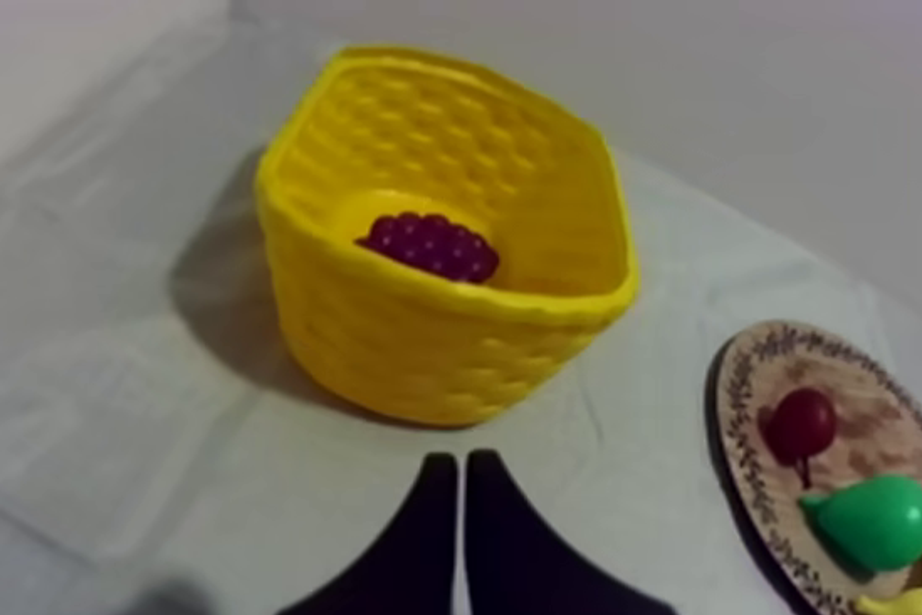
What would you say the width of the yellow basket is, in inches?
7.2
depth from camera for the green pear
(in inches)
13.1
The small red fruit at (800,425) and the yellow basket at (437,343): distance, in inches?
10.8
What is the Euclidean distance between the round wooden board at (874,405) and the green pear at (874,521), in inches?
7.6
Which is the more faraway one, the round wooden board or the yellow basket?
round wooden board
